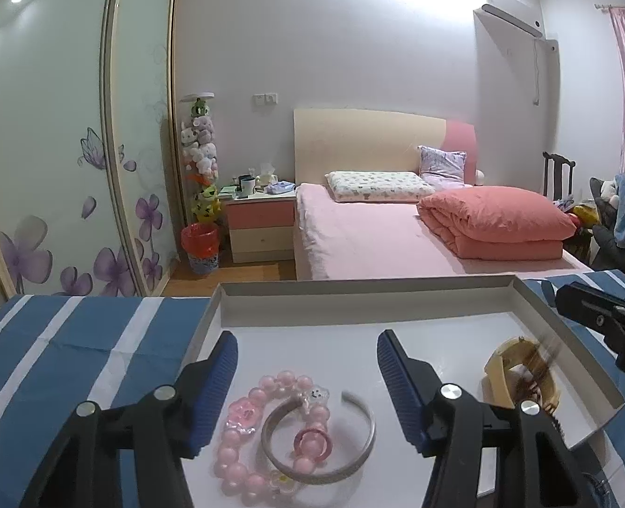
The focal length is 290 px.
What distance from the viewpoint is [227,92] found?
174.9cm

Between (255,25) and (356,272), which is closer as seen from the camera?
(356,272)

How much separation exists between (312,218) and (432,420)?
4.558ft

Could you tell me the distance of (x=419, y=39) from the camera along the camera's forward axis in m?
1.659

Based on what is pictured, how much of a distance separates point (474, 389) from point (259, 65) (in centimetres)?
215.0

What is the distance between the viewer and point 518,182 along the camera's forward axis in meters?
2.195

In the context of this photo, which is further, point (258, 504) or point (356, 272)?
point (356, 272)

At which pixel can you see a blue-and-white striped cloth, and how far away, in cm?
(76, 335), 22.2 cm

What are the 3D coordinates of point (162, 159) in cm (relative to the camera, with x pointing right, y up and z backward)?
(-99.2, 63.8, -165.4)

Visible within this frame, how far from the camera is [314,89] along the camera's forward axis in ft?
5.913

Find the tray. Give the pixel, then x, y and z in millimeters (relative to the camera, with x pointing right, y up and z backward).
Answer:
(356,331), at (40, -69, -250)

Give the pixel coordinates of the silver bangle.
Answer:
[359,452]

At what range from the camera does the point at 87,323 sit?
24.2 cm

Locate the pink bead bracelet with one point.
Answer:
(235,452)

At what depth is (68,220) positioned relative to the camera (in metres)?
0.799

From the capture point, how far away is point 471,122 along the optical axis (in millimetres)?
1961

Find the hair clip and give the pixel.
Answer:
(504, 373)

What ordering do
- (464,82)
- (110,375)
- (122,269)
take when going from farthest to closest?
(464,82)
(122,269)
(110,375)

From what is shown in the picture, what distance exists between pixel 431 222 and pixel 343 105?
112.6cm

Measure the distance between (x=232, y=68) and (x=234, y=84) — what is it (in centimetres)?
12.7

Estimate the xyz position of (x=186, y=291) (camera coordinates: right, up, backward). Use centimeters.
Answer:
(-76.8, -22.6, -162.9)

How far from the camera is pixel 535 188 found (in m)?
2.230
